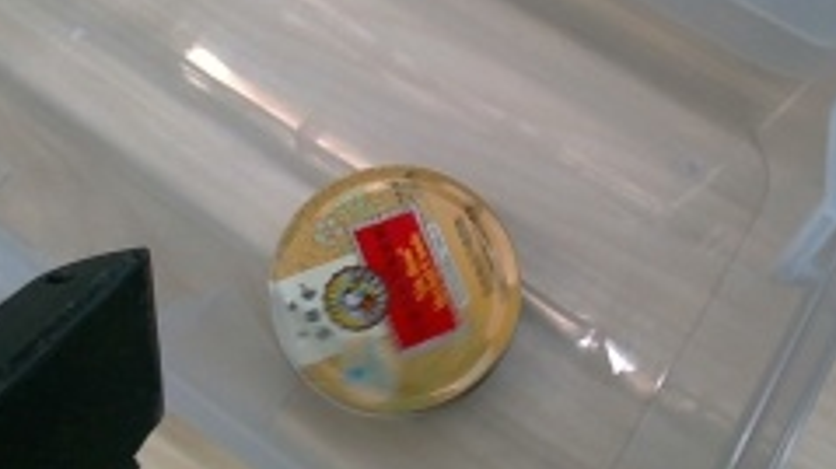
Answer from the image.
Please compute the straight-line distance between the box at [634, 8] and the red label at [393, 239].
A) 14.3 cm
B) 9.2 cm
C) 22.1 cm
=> A) 14.3 cm
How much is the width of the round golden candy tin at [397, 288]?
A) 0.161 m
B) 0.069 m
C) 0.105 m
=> B) 0.069 m
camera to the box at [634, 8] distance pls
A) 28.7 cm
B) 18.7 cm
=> A) 28.7 cm
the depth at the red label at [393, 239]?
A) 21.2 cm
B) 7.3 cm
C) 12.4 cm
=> A) 21.2 cm
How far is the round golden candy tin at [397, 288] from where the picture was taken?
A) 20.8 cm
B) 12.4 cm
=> A) 20.8 cm
